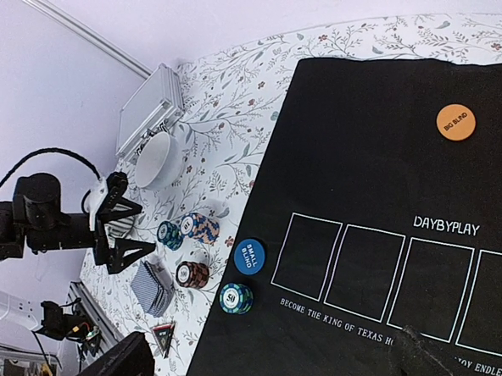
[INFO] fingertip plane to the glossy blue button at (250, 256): 9.9 inches
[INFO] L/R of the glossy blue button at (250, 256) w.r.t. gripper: left
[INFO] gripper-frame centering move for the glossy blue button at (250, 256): 0.9 inches left and 5.5 inches down
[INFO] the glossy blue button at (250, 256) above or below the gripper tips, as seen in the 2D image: above
